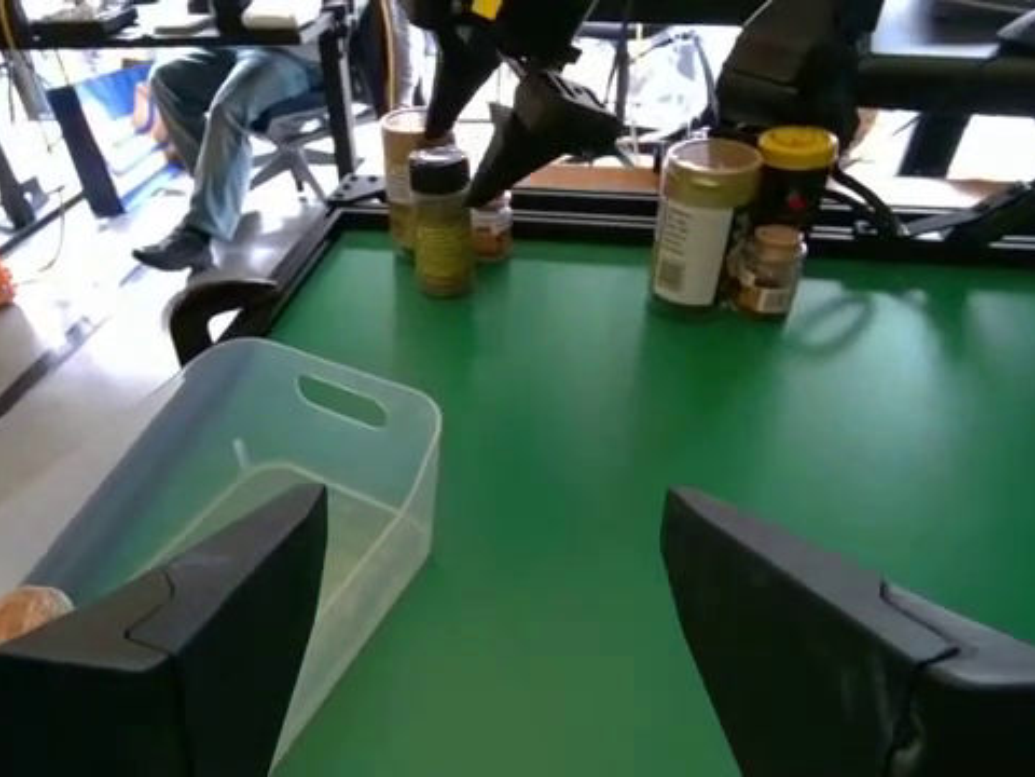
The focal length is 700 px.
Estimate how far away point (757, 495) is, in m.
0.367
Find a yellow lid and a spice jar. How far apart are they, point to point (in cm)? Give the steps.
Yellow lid: at (798, 147), depth ≈ 44.0 cm
Spice jar: at (438, 165), depth ≈ 47.8 cm
Difference across the image ≈ 22.9 cm
Depth difference = 47.8 - 44.0 = 3.8 cm
Distance = √(difference across the image² + depth difference²) = √(22.9² + 3.8²) = 23.2 cm
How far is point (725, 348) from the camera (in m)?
0.464
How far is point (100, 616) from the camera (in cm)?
6.4
